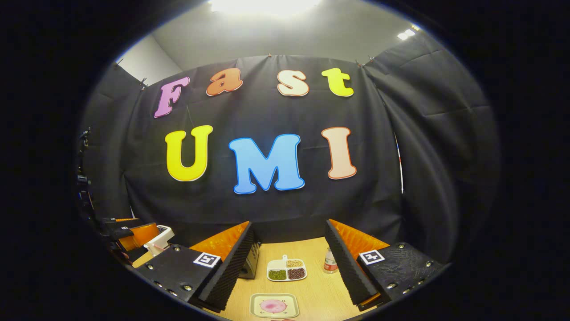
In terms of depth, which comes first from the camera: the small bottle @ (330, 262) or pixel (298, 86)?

small bottle @ (330, 262)

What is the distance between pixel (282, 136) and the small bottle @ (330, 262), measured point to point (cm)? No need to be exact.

63

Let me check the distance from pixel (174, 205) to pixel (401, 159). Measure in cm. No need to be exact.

138

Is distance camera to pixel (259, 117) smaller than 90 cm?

Yes.

